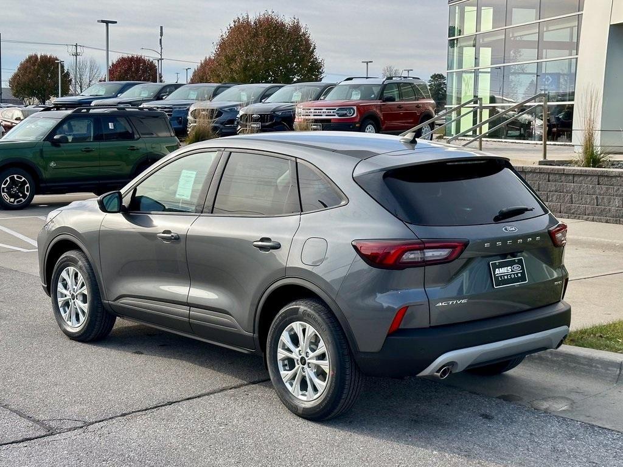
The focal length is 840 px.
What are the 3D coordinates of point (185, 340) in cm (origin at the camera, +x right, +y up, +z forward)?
(-104, -88, 693)

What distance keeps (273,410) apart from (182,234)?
4.56 ft

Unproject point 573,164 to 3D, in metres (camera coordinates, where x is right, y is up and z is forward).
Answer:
(4.36, 1.15, 13.98)

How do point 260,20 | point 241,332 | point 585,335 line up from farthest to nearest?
1. point 260,20
2. point 585,335
3. point 241,332

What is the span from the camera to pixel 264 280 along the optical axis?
5.13m

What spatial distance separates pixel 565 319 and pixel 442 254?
1125mm

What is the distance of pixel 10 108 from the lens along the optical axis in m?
30.5

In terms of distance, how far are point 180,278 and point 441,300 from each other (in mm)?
2025

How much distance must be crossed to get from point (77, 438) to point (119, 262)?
1866mm

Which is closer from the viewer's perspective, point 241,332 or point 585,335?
point 241,332

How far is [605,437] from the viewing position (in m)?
4.86

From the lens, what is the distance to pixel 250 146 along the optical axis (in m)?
5.64

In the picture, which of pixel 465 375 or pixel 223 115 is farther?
pixel 223 115

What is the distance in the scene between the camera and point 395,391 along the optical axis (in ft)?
18.6

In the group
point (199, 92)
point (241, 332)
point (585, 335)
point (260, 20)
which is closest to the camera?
point (241, 332)

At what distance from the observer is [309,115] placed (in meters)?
21.8

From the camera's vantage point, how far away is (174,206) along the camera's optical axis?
236 inches

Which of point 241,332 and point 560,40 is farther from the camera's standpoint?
point 560,40

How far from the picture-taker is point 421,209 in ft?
15.5

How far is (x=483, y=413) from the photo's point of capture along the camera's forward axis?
5.25 m

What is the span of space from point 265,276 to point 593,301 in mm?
3889

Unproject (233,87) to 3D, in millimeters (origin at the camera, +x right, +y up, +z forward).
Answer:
(-2549, 4771, 27391)

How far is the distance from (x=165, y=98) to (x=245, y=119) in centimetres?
700
